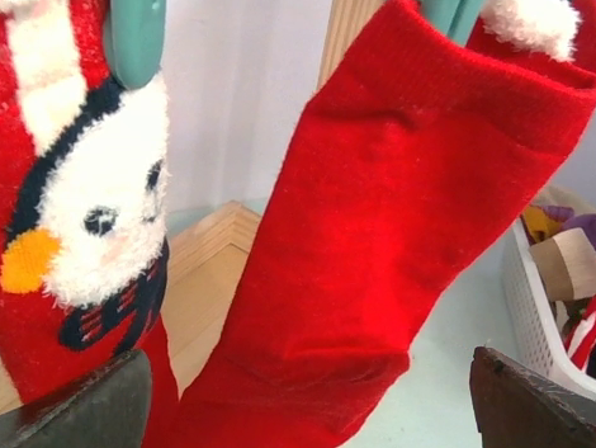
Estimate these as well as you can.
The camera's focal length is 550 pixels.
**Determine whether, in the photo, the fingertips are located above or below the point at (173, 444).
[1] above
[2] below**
1

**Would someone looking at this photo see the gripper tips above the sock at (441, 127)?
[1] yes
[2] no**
2

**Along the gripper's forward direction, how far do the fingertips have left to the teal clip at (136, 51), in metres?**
0.006 metres

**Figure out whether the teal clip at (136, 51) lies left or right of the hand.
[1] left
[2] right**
1

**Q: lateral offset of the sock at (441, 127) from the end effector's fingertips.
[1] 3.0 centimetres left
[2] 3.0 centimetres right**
2

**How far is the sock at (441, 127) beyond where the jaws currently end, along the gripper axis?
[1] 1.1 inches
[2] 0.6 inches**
1

